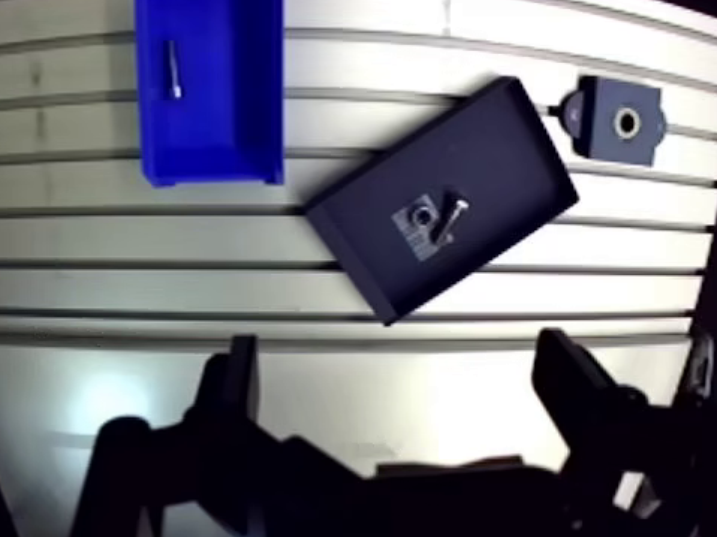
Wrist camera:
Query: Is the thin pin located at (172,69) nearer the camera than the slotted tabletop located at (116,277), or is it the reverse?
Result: the thin pin
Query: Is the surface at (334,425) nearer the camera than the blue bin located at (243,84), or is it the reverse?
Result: the blue bin located at (243,84)
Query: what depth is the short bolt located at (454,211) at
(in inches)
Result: 19 in
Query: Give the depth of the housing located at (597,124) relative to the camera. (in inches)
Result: 18 in
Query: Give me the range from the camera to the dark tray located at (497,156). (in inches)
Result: 19 in
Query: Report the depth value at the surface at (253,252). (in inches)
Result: 19 in
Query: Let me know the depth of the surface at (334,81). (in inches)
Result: 18 in
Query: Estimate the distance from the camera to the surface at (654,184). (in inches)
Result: 20 in
